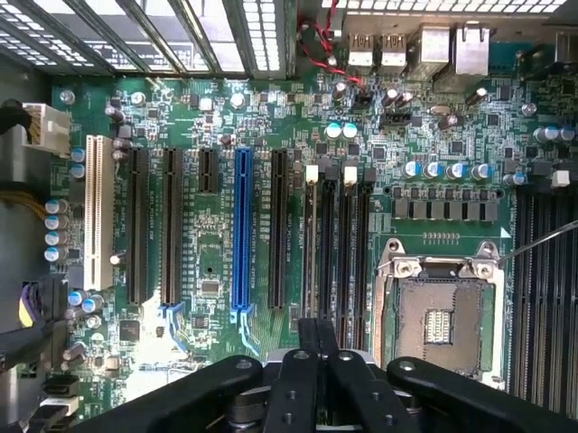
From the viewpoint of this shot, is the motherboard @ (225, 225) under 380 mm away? yep
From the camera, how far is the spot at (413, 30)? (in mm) 183 mm
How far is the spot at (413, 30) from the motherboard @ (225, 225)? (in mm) 146 mm
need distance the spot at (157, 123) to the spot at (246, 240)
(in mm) 87 mm
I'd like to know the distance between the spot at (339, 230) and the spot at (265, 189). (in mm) 49 mm
